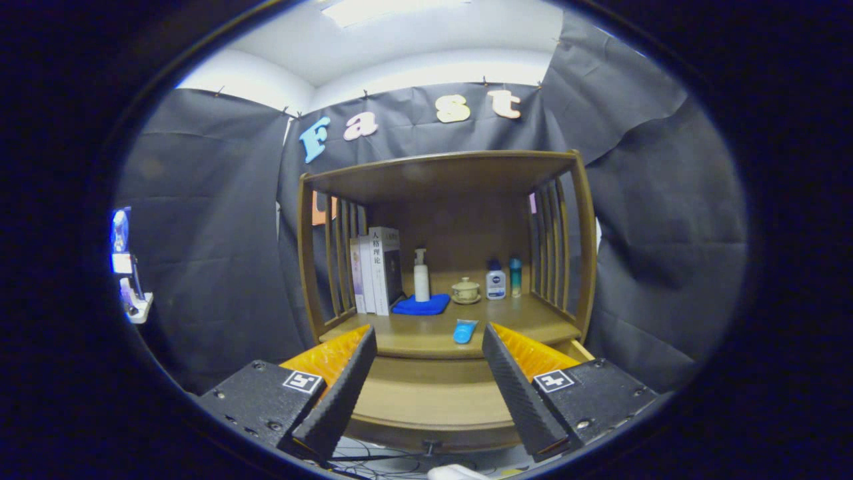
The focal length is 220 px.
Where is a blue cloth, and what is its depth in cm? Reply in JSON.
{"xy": [407, 307], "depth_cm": 56.5}
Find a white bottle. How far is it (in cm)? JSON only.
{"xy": [496, 277], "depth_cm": 63.8}
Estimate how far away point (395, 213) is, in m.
0.72
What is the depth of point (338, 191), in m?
0.49
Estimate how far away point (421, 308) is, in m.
0.56
